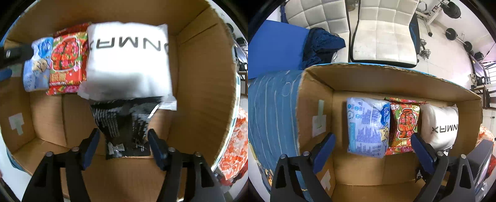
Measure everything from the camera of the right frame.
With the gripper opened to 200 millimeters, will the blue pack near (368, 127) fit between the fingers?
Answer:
Yes
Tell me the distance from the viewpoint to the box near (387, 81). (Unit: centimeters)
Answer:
The box near (387, 81) sits about 11.9 centimeters away.
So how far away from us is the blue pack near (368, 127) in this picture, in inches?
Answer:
Depth: 5.6 inches.
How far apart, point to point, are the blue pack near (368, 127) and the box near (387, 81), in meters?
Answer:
Just about 0.073 meters.
